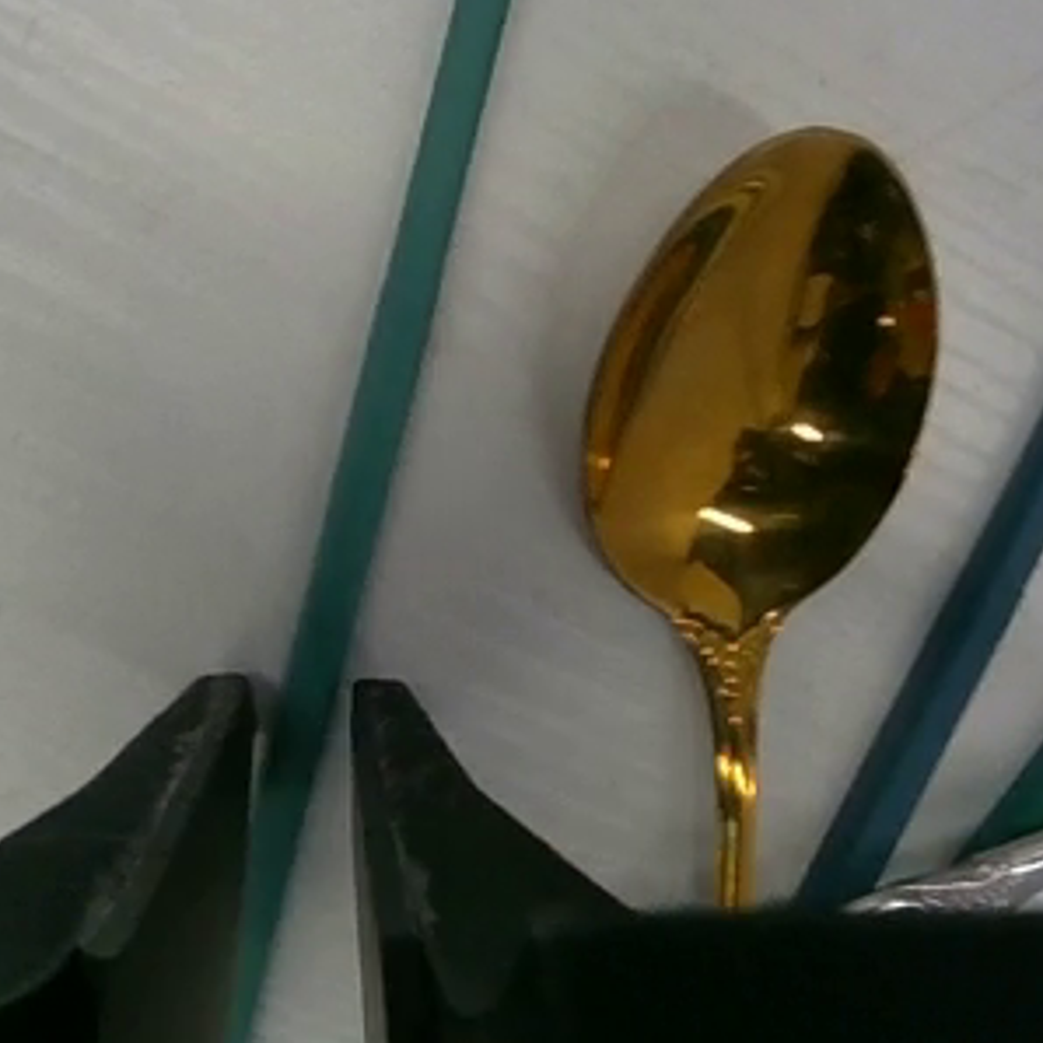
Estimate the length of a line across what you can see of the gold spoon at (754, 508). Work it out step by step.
Actual span ≈ 2.8 cm
Endpoints: (581, 446), (858, 546)
Apparent span = √((858 − 581)² + (546 − 446)²) = 294 px
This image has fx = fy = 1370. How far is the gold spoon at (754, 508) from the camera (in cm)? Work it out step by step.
Depth = focal length × actual span / apparent span = 1370 × 2.8 / 294 = 13.0 cm
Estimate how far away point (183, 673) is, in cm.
14.7
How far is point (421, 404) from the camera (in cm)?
13.8
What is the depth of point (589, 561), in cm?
14.5
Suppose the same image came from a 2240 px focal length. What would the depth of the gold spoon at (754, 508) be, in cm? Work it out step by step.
Depth = focal length × actual span / apparent span = 2240 × 2.8 / 294 = 21.3 cm
